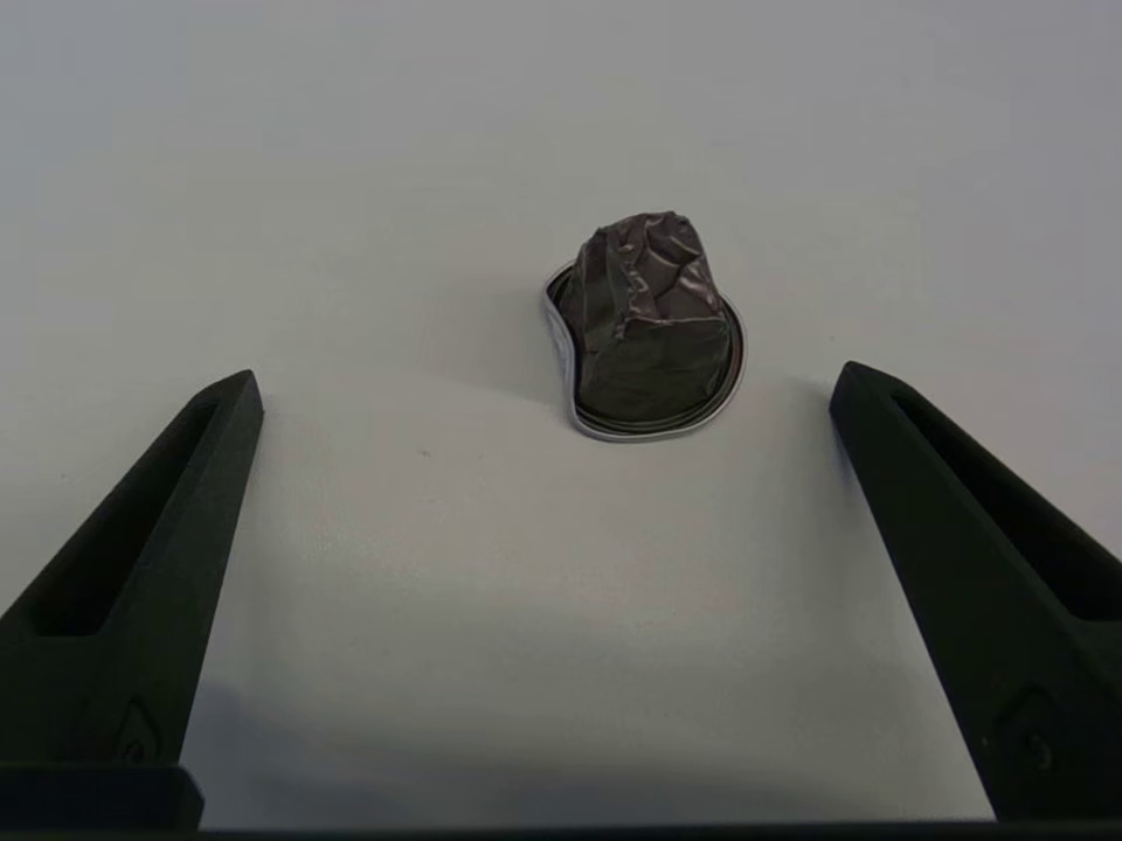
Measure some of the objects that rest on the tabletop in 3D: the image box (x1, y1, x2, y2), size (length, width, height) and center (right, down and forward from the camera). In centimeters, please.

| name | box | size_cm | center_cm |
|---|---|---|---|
| crushed brown coffee capsule | [545, 213, 746, 440] | [2.9, 2.8, 3.0] | [1.4, -1.4, 12.4] |

